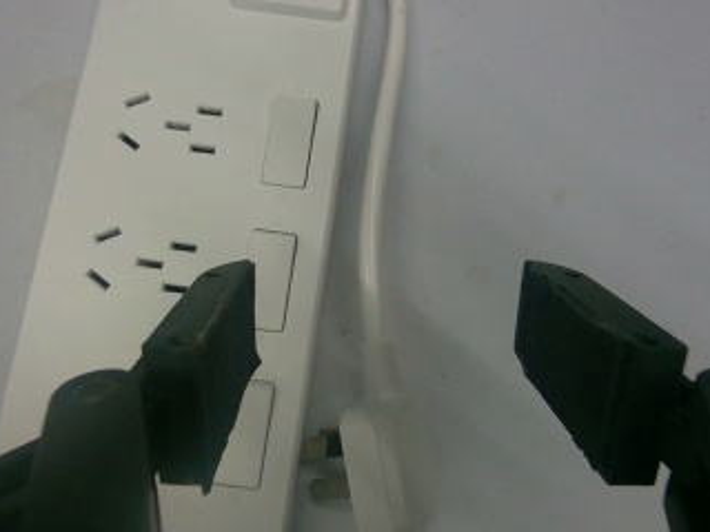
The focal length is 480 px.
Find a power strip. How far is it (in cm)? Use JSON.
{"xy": [198, 180], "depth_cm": 14.8}
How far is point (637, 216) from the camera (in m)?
0.172
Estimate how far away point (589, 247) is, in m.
0.170
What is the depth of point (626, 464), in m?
0.071
